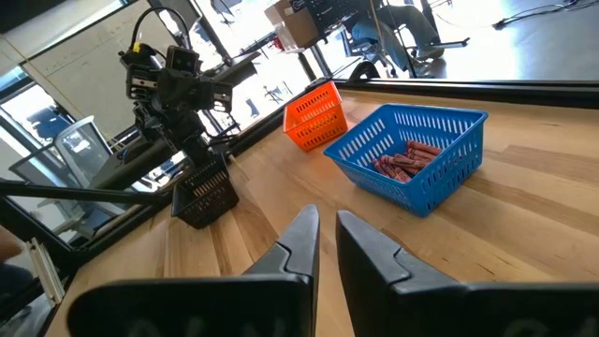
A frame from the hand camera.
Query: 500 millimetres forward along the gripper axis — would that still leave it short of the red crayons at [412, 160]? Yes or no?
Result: No
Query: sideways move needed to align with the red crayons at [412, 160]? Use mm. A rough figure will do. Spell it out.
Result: Right one hundred twelve millimetres
